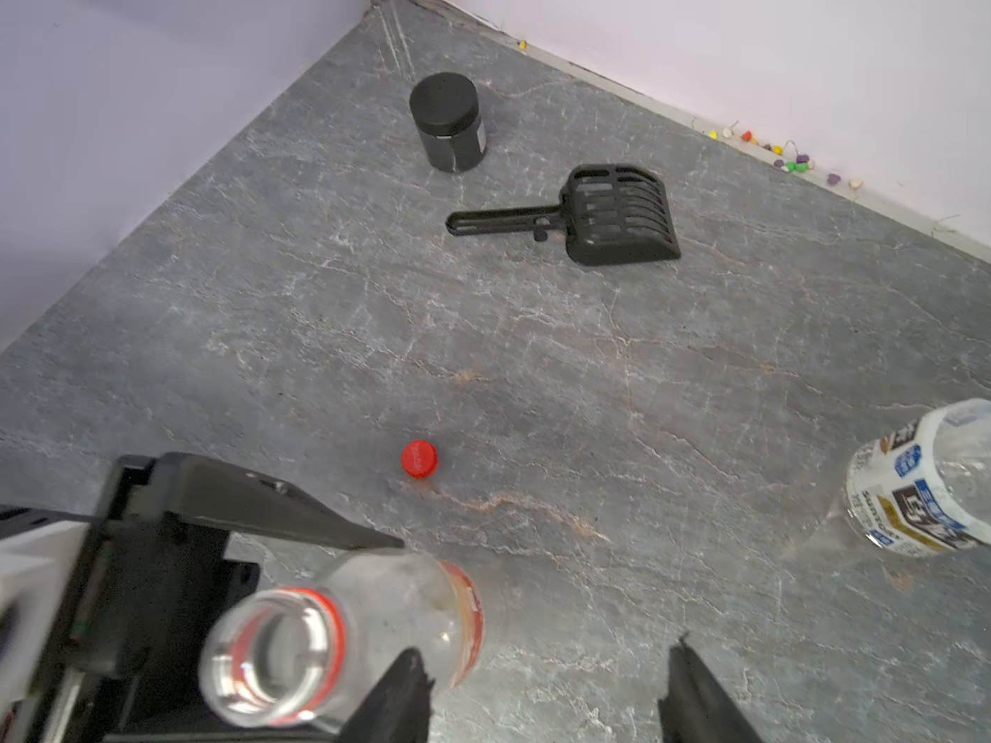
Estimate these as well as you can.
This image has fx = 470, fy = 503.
- How deep is the bottle seen at (301, 649) relative to the fingertips, in the gripper's pointing direction? Round it.
- roughly 1 in
- Is the bottle seen at (301, 649) positioned to the left or right of the gripper in this frame?
- left
- How far should the end effector advance along its axis to be level with the bright red cap seen at (419, 455)? Round it.
- roughly 11 in
- In this picture, the bright red cap seen at (419, 455) is left of the gripper or right?
- left
